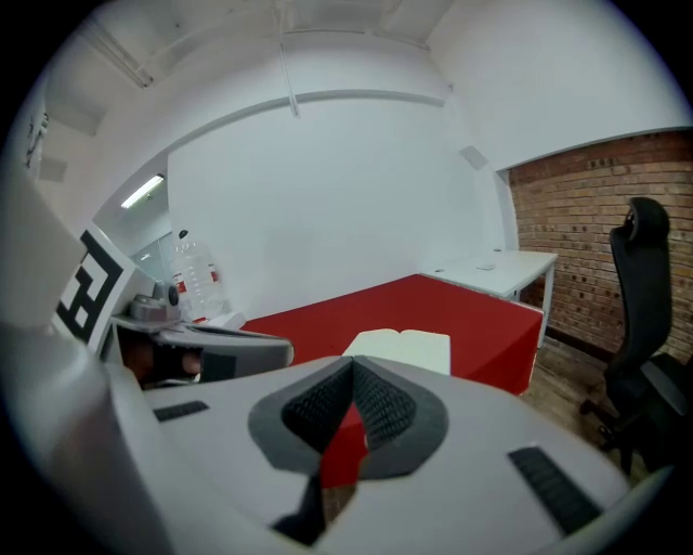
depth of the notebook at x=401, y=348
No need to be exact. Write numbers in words. forty-two centimetres
Estimate the camera's range to the surface at x=208, y=260. No need to be exact. Write numbers in words. seventy-seven centimetres
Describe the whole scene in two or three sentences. A grey gripper with dark textured fingertips is seen up close in a room with white walls and a section of brick. Beyond it is a red tabletop with an open book of blank-looking pages, and a large clear bottle stands to the left. A white table and a black office chair are on the right.
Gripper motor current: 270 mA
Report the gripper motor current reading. The gripper motor current is 270 mA.
Report the point-to-point distance between the notebook at x=401, y=348 and the surface at x=428, y=210. No need to be exact. Write numbers in words. one hundred centimetres
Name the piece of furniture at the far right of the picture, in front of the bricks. It is a black office chair.
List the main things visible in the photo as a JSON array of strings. ["gripper", "open book", "red tabletop", "white table", "black office chair", "clear plastic bottle", "brick wall", "white wall", "ceiling light", "black-and-white marker"]
